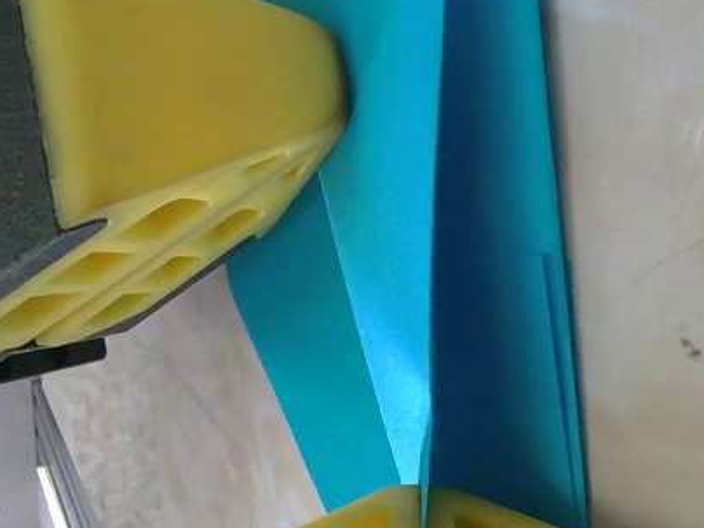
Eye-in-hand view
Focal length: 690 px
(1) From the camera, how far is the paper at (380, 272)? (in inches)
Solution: Around 3.9 in
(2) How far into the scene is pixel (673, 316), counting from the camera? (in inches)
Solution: Around 2.6 in
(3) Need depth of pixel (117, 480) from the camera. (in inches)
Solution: Around 12.6 in
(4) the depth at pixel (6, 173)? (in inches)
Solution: Around 3.1 in
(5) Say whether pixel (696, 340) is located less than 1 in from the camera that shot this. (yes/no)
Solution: No
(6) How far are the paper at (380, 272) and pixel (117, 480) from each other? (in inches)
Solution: Around 10.5 in
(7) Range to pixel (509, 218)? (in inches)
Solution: Around 3.3 in
